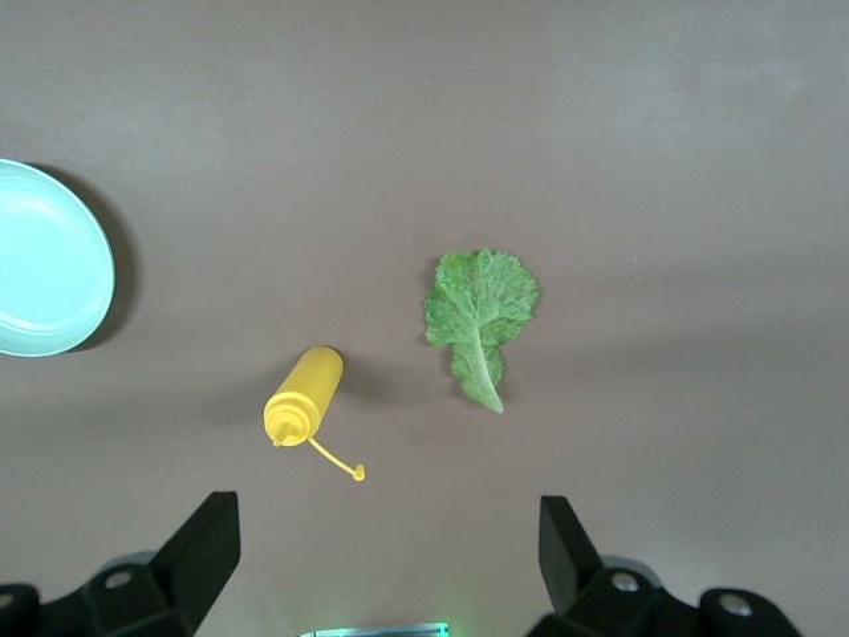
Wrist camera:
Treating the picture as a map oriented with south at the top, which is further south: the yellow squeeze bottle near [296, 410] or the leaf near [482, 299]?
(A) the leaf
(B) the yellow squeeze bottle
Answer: A
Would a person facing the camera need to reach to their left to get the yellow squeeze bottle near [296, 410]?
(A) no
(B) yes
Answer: A
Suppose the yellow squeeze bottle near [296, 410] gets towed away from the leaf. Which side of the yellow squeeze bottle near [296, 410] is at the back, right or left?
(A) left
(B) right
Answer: B
